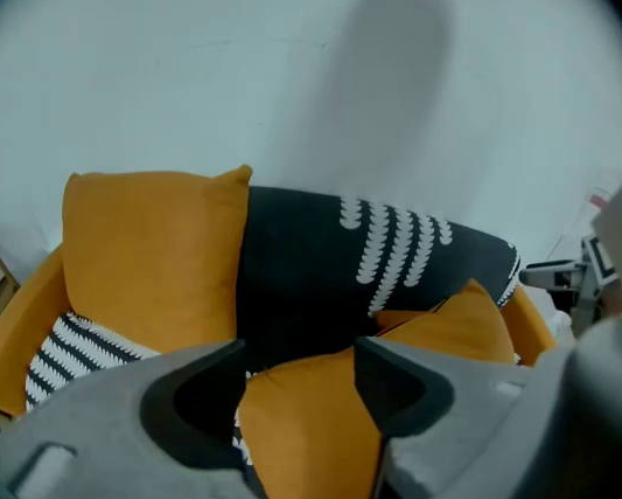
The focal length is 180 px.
> Point (295, 274) further away than point (172, 236)? Reply YES or NO.
YES
> Would point (319, 201) be farther from the viewpoint than point (190, 328)? Reply YES or NO.
YES
> Point (431, 276) or point (169, 136), farther from camera?
point (431, 276)
